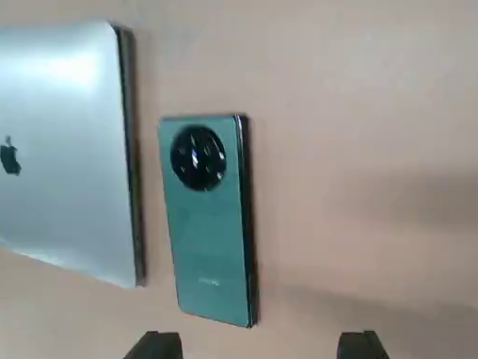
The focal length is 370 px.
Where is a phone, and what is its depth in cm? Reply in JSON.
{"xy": [208, 221], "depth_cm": 25.9}
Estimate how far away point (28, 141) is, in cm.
32.1
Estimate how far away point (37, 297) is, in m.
0.398
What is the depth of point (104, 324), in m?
0.358
